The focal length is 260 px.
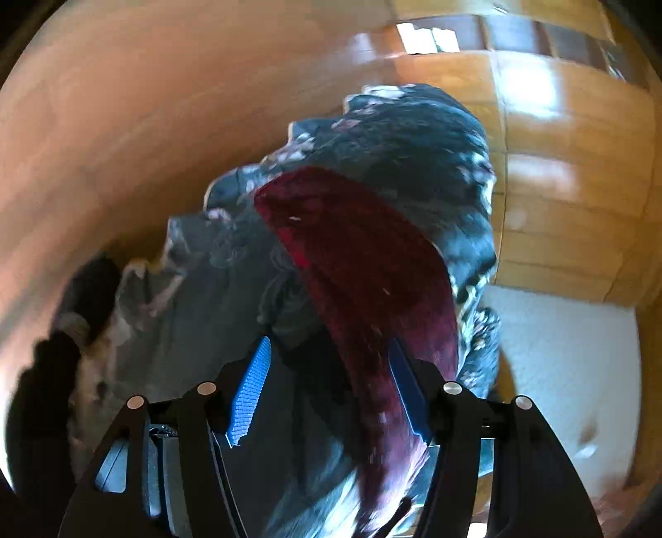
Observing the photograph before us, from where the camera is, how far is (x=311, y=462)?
0.113 m

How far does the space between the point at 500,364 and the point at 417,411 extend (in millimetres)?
2230

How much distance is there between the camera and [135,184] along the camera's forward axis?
0.385 metres

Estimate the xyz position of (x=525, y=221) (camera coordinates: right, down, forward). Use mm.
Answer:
(1564, -443, 1588)

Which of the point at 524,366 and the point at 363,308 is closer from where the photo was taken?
the point at 363,308

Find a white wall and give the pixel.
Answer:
[558, 372]

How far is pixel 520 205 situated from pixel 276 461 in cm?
215.3

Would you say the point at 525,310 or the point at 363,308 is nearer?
the point at 363,308

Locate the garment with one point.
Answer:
(365, 255)

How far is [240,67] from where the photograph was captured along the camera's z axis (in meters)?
0.512

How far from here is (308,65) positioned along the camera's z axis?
0.668 meters

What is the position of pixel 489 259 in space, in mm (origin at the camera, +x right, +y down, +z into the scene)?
(236, -25, 331)

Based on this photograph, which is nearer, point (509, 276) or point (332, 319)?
point (332, 319)

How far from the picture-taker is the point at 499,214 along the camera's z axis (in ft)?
5.557

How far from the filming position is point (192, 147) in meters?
0.468

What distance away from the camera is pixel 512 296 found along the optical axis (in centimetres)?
209.3

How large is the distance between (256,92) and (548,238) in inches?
88.98

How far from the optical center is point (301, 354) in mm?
144

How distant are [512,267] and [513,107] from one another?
148.5 centimetres
